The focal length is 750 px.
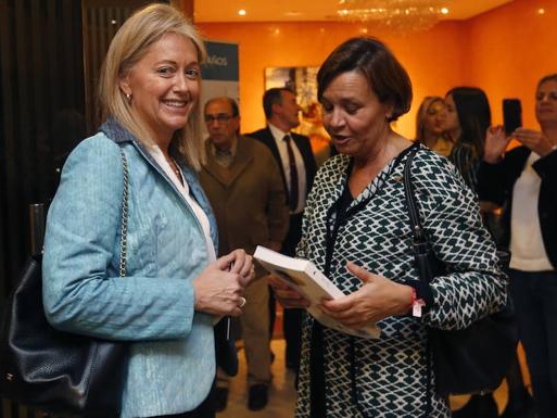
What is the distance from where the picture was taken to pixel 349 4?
7.34 m

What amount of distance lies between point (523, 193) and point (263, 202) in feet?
6.11

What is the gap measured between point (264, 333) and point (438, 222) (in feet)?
10.7

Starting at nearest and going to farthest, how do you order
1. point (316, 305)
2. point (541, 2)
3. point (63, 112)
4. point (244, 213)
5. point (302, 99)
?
1. point (316, 305)
2. point (63, 112)
3. point (244, 213)
4. point (541, 2)
5. point (302, 99)

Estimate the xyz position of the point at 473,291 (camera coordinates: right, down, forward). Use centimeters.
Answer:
(46, 20, 179)

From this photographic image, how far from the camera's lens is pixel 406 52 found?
1096 centimetres

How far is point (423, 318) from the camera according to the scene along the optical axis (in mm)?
1765

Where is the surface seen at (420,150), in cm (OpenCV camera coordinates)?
(36, -15, 190)

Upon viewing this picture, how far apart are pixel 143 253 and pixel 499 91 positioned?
8.96 m

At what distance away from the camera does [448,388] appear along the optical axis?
1.85 m

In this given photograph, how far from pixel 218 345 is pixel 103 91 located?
2.27 ft

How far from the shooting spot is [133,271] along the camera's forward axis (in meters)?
1.52

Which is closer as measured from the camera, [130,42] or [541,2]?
[130,42]

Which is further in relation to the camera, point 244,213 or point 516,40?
point 516,40

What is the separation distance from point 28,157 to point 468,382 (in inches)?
67.0

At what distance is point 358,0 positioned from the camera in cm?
722

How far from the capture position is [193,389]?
5.26 ft

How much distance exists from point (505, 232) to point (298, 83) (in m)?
7.32

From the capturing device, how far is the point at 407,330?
6.13ft

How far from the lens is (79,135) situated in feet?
9.22

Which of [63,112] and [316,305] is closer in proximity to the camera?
[316,305]

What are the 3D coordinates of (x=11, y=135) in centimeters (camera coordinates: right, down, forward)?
(-94, -26, 264)

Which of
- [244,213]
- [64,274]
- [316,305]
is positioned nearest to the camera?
[64,274]
